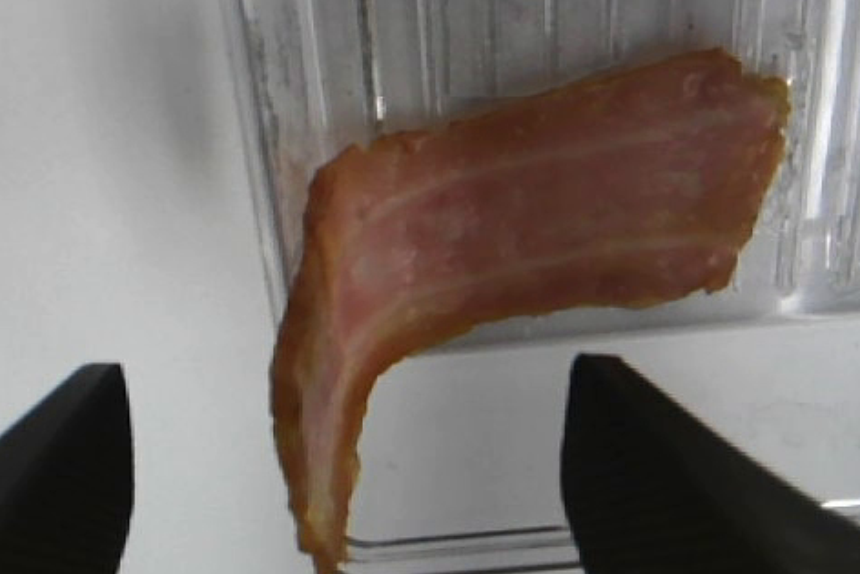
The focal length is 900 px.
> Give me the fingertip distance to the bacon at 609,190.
7.3 cm.
